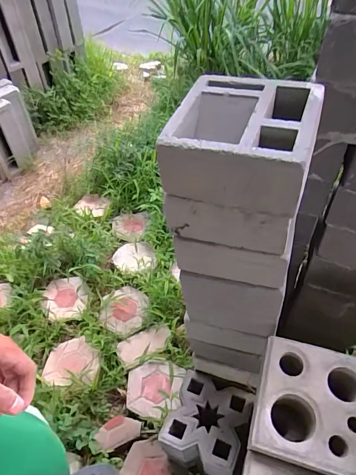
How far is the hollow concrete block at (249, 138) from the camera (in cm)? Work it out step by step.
Opposite edges: (157, 137), (309, 165)
True size ~ 23.5 cm
Size in the image = sqrt((309 - 157)**2 + (165 - 137)**2) = 155 px
Focal length ~ 350 px
Distance = focal length * true size / size in the image = 350 * 23.5 / 155 = 53.1 cm
